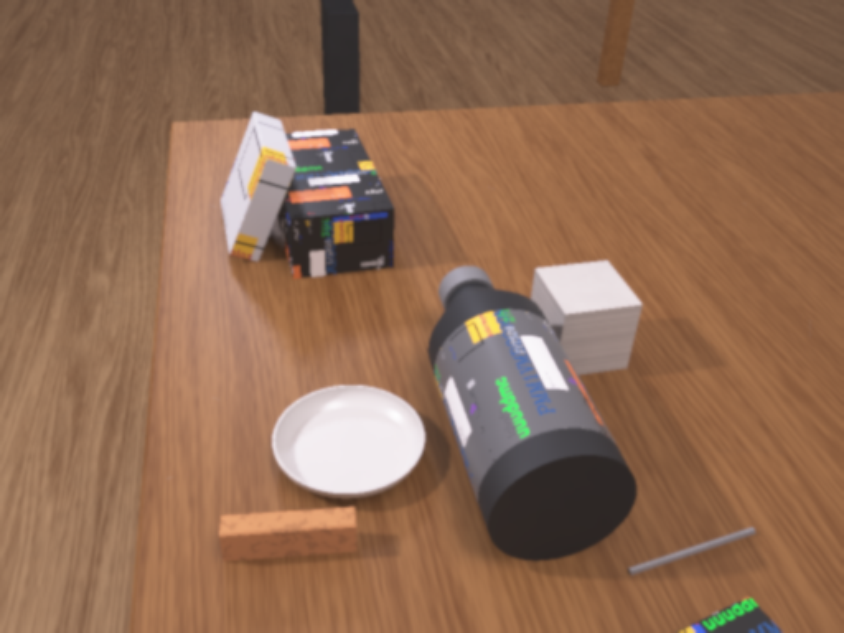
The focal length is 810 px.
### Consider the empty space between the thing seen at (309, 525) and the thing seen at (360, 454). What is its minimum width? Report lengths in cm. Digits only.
1.2

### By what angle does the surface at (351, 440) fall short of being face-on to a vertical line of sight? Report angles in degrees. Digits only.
0

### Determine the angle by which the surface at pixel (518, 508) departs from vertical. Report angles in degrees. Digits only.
0

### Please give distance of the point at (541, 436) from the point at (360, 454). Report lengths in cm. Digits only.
10.6

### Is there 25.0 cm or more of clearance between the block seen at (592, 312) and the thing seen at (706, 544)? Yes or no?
No

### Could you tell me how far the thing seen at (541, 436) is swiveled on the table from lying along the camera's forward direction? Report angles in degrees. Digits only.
14

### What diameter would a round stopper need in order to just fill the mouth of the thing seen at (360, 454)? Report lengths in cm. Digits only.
7.0

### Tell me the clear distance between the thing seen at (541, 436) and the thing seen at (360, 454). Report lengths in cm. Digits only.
1.4

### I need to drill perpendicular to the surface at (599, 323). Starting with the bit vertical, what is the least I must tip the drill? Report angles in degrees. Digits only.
90

